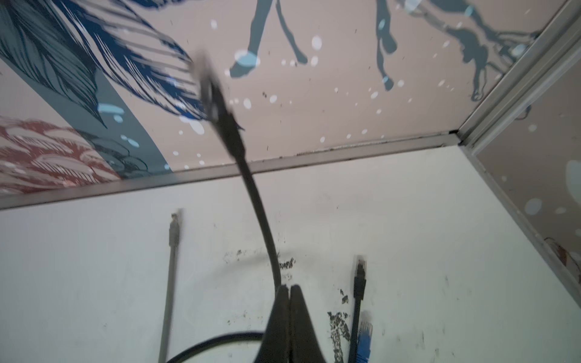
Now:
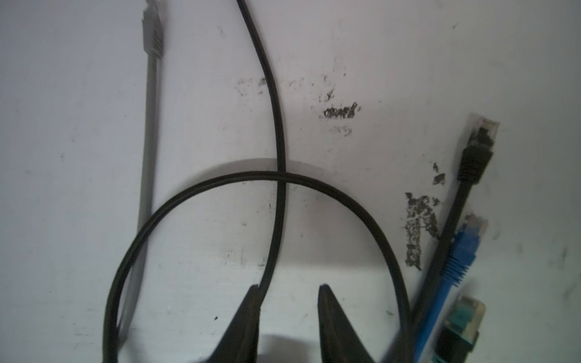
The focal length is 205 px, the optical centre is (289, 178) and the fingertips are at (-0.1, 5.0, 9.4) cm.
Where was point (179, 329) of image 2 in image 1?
out of view
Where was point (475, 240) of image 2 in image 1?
[368, 339]
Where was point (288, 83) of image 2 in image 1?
[253, 251]
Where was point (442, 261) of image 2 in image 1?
[353, 358]
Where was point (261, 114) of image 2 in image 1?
[239, 273]
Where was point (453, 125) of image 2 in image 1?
[346, 263]
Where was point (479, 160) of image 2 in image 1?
[359, 286]
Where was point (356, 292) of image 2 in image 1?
out of view
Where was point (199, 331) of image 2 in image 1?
out of view
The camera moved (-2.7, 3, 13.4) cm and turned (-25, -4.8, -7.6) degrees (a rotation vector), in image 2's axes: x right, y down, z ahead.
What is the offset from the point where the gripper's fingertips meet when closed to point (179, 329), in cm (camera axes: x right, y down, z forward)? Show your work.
In image 1: out of view, so can't triangulate
Estimated depth ~ 13.4 cm
Right of the camera ~ -7.2 cm
Down from the camera ~ 9.3 cm
From the fingertips = (right, down, depth) - fingertips = (-7.2, 9.3, 13.4) - (-0.1, 5.0, 9.4) = (-7.1, 4.3, 4.0) cm
Is that point where the fingertips would close? no
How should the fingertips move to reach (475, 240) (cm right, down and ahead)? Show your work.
In image 1: (368, 339)
Lens distortion: small
Without the rotation = (368, 339) rotated by (25, 4.8, 7.6) degrees = (357, 236)
Disparity in x = 357 - 475 = -118 px
Pixels from centre = 357 - 289 = 68 px
Depth = (focal length * move right - pixels from centre * move ahead) / disparity = (205 * (-2.7) - 68 * 13.4) / (-118) = (-553.5 - 911.2) / (-118) = -1464.7 / (-118) = 12.4 cm
Right of the camera ~ 11.3 cm
Down from the camera ~ 3.6 cm
From the fingertips = (right, down, depth) - fingertips = (11.3, 3.6, 12.4) - (-0.1, 5.0, 9.4) = (11.4, -1.4, 3.0) cm
Is that point where the fingertips would close? no
